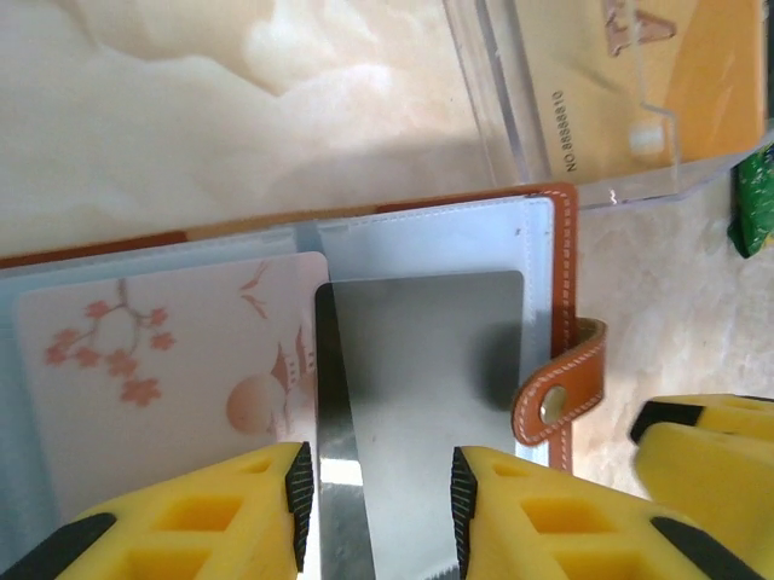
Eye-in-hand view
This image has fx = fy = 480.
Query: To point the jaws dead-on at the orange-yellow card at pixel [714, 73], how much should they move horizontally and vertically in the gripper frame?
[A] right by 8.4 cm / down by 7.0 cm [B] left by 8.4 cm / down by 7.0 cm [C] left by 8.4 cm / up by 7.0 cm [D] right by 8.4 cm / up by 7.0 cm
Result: [D]
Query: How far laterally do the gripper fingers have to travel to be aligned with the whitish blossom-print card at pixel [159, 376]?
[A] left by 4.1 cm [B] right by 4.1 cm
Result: [A]
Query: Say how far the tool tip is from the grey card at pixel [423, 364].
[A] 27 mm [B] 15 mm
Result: [A]
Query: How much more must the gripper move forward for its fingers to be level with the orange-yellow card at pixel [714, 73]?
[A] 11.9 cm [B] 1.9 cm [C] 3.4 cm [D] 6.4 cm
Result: [D]
